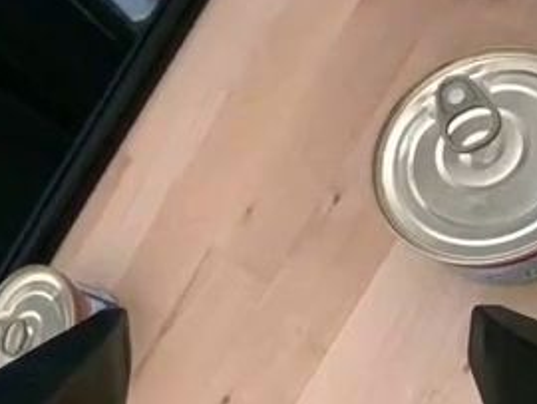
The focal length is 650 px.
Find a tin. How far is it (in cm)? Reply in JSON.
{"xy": [494, 164], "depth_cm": 23.6}
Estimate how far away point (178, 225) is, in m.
0.374
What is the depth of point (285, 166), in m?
0.344
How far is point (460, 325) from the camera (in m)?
0.265
